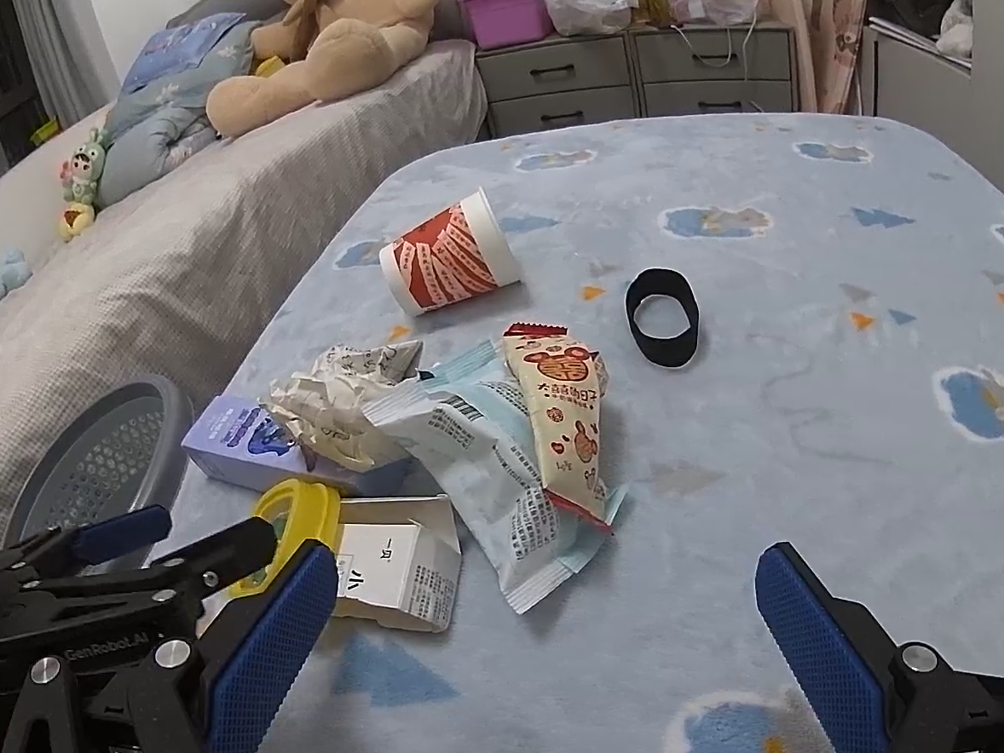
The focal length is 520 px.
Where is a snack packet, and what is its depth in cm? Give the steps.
Position in the image: (459, 418)
Opposite edges: (429, 376), (561, 584)
Apparent size = √((561 − 429)² + (584 − 376)²) = 246 px
Actual size ≈ 10.2 cm
Depth = focal length × actual size ÷ apparent size = 520 × 10.2 ÷ 246 = 21.6 cm
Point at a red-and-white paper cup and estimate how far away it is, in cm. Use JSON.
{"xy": [454, 257], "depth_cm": 31.4}
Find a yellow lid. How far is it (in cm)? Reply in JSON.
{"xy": [302, 511], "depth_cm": 20.0}
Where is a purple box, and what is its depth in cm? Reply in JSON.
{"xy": [232, 441], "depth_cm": 25.6}
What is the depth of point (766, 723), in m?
0.145
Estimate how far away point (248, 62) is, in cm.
123.7
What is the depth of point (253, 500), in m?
0.264
